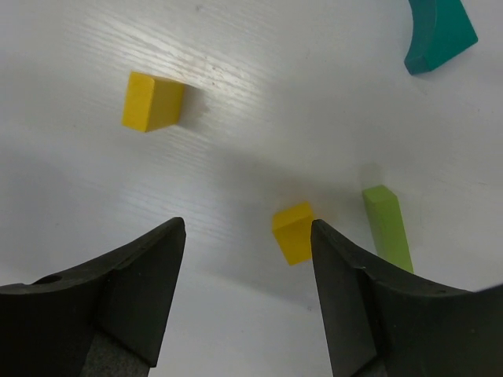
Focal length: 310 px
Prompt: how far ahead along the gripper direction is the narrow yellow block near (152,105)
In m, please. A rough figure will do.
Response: 0.04

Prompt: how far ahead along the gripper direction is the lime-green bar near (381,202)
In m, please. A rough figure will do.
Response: 0.02

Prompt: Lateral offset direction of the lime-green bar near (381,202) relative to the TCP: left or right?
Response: right

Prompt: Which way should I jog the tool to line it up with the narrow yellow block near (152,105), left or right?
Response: left

